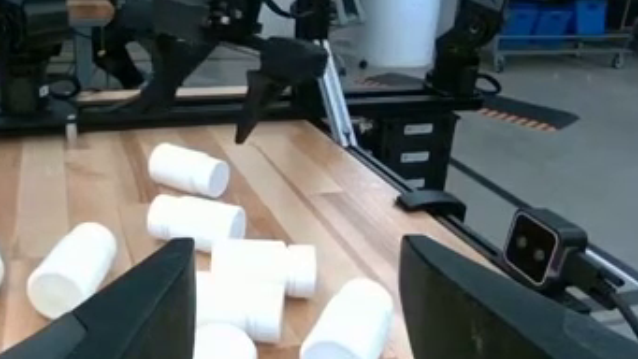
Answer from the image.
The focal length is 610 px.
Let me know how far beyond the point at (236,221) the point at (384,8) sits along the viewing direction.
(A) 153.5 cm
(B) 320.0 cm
(B) 320.0 cm
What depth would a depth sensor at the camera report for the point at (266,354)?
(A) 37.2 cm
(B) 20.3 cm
(A) 37.2 cm
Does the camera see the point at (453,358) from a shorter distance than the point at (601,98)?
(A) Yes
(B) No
(A) Yes
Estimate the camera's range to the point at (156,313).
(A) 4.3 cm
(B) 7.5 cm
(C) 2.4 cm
(B) 7.5 cm
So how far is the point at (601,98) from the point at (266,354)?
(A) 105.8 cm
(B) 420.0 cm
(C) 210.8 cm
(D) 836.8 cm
(B) 420.0 cm
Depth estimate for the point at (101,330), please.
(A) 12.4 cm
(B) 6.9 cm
(B) 6.9 cm
